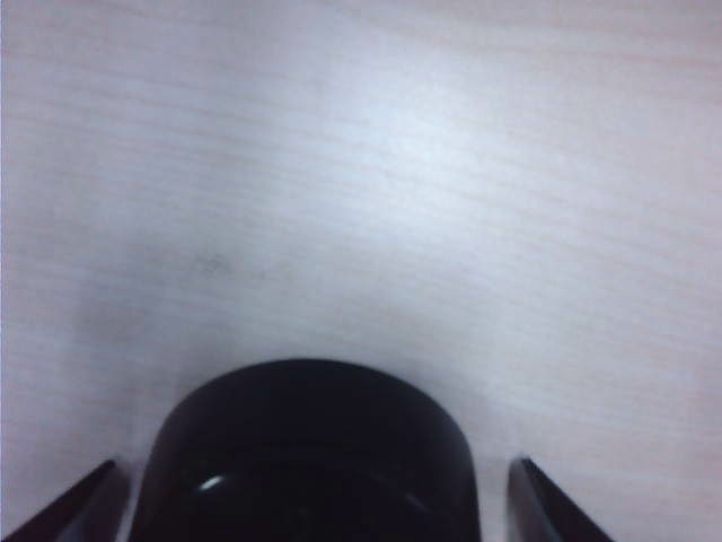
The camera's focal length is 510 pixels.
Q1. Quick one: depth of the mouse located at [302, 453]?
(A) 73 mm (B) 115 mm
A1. (A)

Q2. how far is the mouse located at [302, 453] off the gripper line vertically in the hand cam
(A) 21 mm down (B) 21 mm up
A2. (B)

